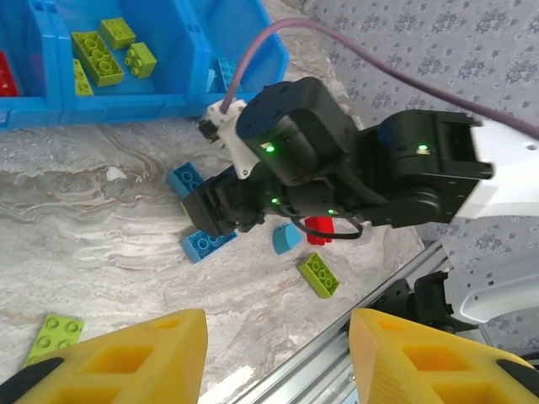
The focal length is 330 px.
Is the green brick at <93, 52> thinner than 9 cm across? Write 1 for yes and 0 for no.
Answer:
1
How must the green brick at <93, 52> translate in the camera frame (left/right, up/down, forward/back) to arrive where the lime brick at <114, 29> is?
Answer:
Right by 1 cm, up by 4 cm, forward by 3 cm
